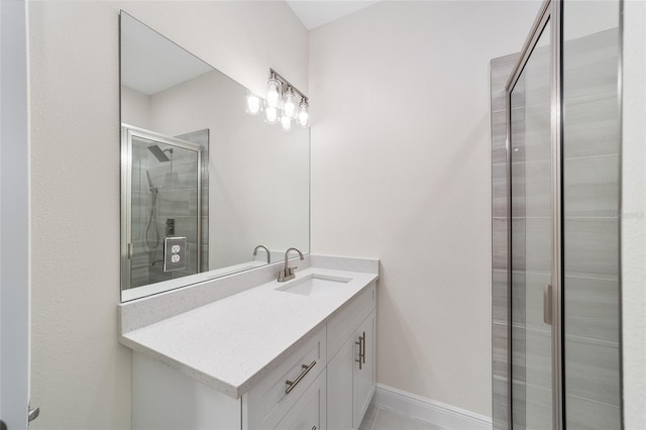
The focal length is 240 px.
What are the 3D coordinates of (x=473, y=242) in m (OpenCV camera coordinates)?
(0.89, 0.16, 1.45)

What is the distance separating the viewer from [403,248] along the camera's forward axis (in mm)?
1637

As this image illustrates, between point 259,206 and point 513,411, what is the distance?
1.80 metres

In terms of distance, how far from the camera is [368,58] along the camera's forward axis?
1756 millimetres

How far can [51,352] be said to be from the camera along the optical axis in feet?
2.38

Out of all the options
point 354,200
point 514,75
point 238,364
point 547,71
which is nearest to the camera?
point 238,364

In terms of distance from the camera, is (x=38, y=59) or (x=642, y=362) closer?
(x=642, y=362)

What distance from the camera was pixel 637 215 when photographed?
0.47 metres

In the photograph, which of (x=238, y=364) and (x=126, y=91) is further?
(x=126, y=91)

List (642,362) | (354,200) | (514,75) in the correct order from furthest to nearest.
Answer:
(354,200) > (514,75) > (642,362)

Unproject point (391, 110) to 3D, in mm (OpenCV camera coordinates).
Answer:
(468, -718, 1677)

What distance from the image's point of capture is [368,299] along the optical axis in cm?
155

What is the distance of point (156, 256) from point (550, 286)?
1.44 metres

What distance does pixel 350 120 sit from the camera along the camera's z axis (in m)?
1.81

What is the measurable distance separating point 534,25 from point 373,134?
36.2 inches

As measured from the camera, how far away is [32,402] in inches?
26.9

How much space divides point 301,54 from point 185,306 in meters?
1.91

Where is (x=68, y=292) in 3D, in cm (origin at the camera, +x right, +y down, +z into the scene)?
(-79, 24, 76)

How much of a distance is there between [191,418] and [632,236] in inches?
46.9

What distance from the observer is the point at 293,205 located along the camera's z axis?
1.84 metres

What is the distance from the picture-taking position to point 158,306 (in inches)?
37.7

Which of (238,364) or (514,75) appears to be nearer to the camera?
(238,364)

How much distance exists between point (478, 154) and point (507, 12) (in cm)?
79
